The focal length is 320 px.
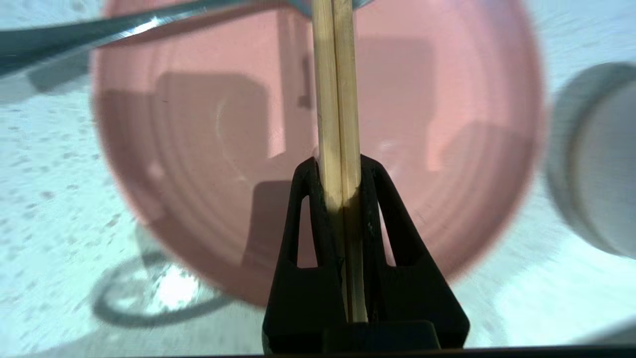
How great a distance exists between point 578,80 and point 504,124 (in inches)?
2.82

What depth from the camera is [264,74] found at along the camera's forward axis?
17.4cm

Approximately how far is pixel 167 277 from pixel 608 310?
268 mm

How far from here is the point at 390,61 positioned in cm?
18.3

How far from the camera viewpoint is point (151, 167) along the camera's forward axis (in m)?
0.150

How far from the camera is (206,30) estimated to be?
0.552 ft

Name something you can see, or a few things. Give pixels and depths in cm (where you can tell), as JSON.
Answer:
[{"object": "flat round pink plate", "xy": [198, 164], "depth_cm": 16.0}, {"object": "light wooden chopsticks", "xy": [338, 100]}]

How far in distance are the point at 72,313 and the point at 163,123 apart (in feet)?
0.339

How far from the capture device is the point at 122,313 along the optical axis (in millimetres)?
161

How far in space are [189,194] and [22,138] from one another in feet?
0.283

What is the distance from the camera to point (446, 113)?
0.591ft

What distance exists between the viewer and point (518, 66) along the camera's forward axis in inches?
6.46

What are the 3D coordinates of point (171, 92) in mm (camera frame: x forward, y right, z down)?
(161, -73, -46)

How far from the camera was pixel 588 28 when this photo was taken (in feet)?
0.648

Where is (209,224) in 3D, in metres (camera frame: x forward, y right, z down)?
(0.155, -0.051, 0.019)
